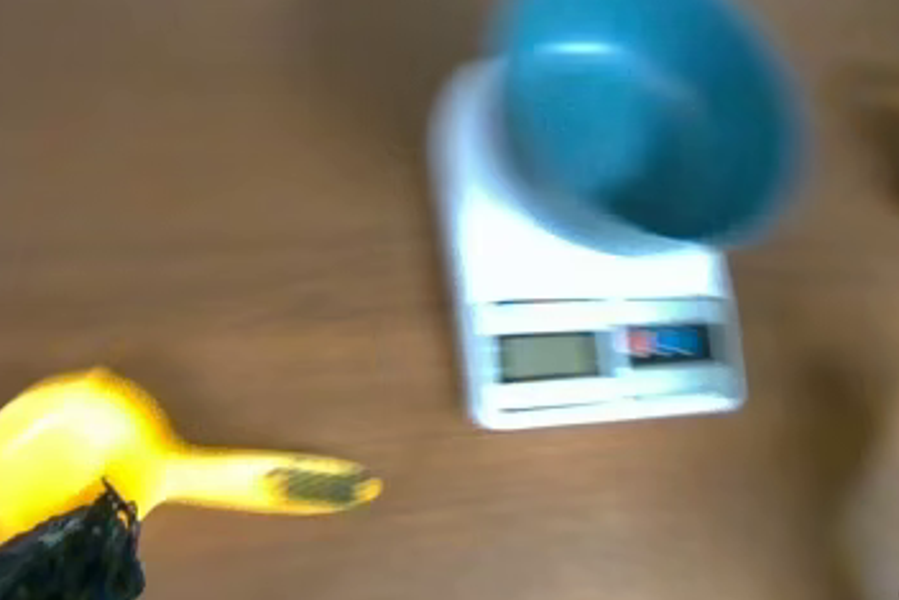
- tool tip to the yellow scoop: 291 millimeters
